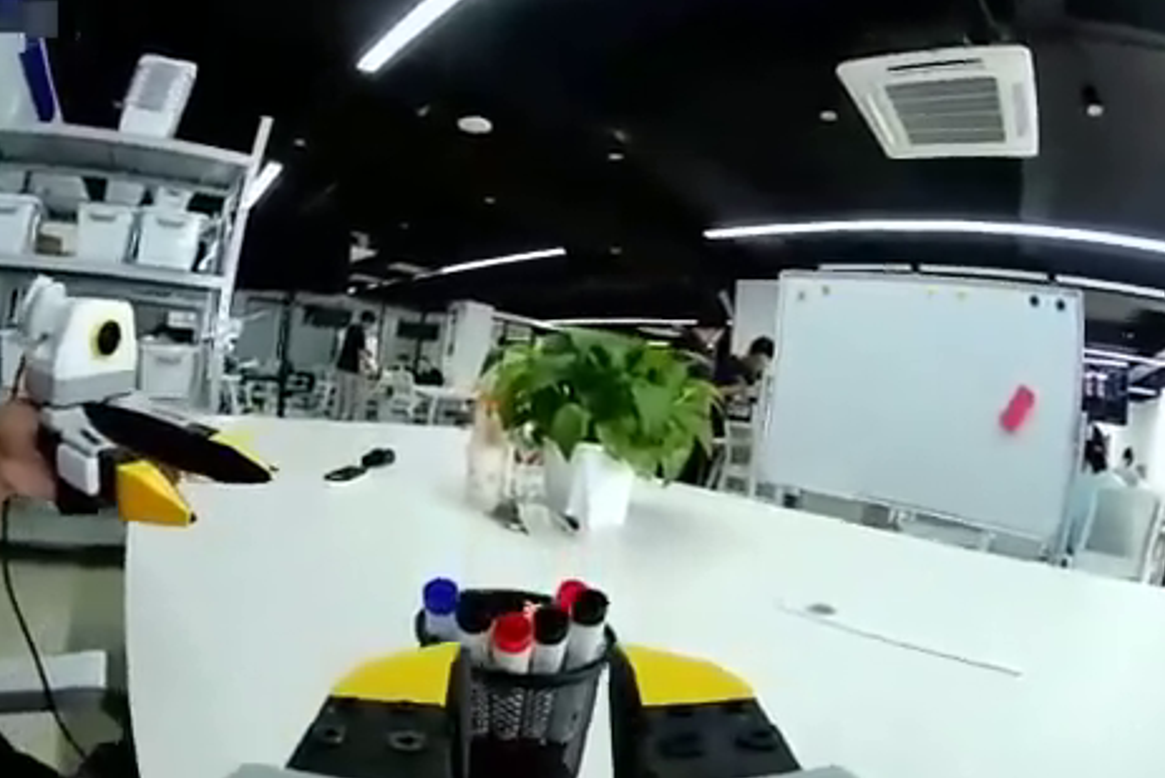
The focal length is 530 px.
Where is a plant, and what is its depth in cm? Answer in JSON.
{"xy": [622, 394], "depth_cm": 71.9}
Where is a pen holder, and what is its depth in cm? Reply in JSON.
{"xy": [522, 726], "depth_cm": 18.4}
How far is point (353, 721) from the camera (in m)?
0.08
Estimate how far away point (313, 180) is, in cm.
432.6
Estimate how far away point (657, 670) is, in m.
0.09
